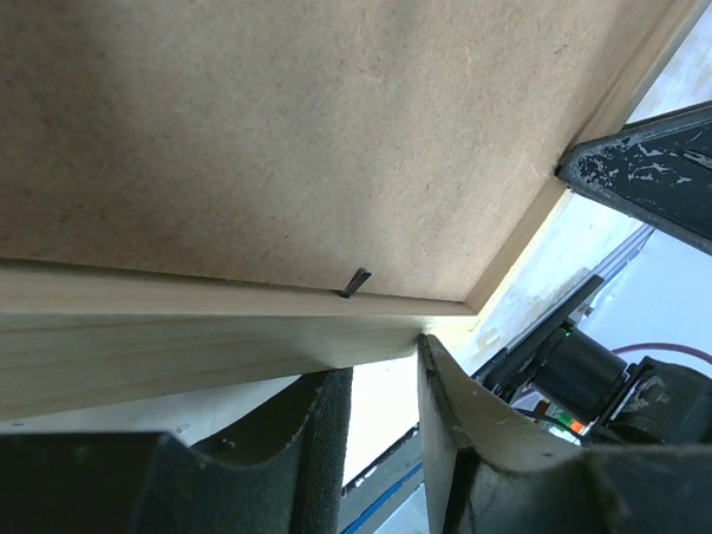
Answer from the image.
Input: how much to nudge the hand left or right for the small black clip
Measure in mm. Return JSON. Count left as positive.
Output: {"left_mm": 4}
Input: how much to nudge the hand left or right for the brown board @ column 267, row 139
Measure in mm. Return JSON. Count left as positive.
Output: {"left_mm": 16}
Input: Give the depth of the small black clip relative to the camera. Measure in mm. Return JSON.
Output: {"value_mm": 117}
